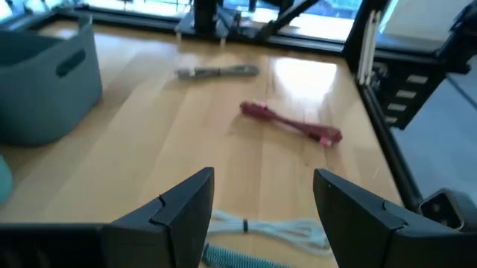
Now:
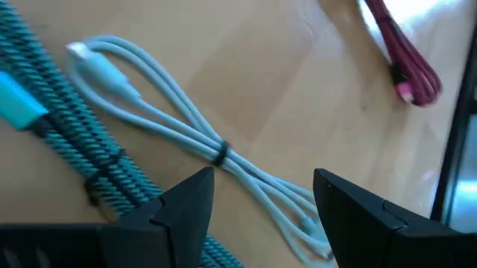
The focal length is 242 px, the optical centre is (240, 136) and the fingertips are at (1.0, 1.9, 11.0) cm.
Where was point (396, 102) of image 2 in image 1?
[325, 149]
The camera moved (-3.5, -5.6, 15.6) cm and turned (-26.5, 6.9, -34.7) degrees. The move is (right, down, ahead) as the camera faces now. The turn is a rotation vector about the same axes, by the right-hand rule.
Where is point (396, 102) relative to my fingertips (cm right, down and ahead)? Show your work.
In image 1: (325, 149)
Lens distortion: small
Without the rotation = (325, 149) rotated by (26.5, -6.9, 34.7) degrees = (308, 80)
Shift in x = 308 - 396 = -88 px
Pixels from centre = 308 - 240 = 68 px
Depth = (focal length × move right - pixels from centre × move ahead) / shift = (242 × (-3.5) - 68 × 15.6) / (-88) = (-847 - 1060.8) / (-88) = -1907.8 / (-88) = 21.7 cm
Right of the camera ≈ 14.2 cm
Down from the camera ≈ -3.1 cm
From the fingertips = (right, down, depth) - fingertips = (14.2, -3.1, 21.7) - (1.0, 1.9, 11.0) = (13.2, -5.0, 10.7) cm
Between the fingers? no
